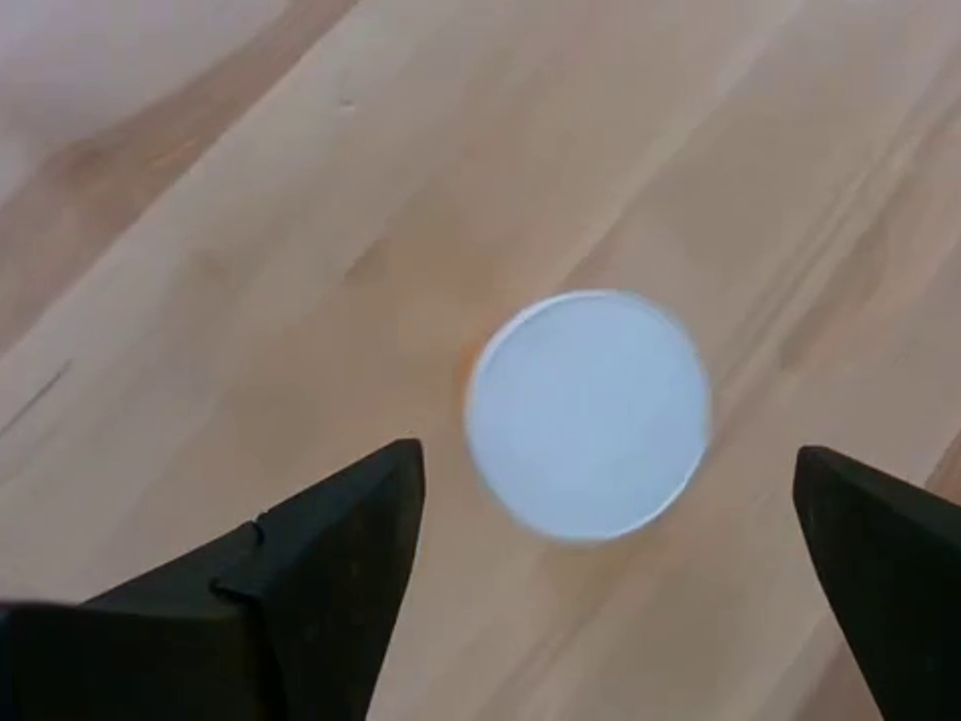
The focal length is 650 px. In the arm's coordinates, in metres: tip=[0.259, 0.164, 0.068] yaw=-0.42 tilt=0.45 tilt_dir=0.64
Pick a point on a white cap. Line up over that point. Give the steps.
White cap: pixel (585, 411)
Going straight down, the gripper lands at: (607, 473)
Offset right in the picture: about -0.004 m
Offset up in the picture: about 0.011 m
Picture right, in the arm's axes = (cos(yaw), sin(yaw)) = (cos(-0.42), sin(-0.42)) = (0.913, -0.408)
Picture up, in the arm's axes = (-sin(yaw), cos(yaw)) = (0.408, 0.913)
Move = offset right * picture right + offset up * picture up = -0.004 * (0.913, -0.408) + 0.011 * (0.408, 0.913) = (0.001, 0.012) m
Goal = tip + move = (0.259, 0.164) + (0.001, 0.012) = (0.260, 0.176) m
Length of the move = sqrt(0.001^2 + 0.012^2) = 0.012 m
Lined up before moving (within 0.02 m)? 0.012 < 0.02, so yes
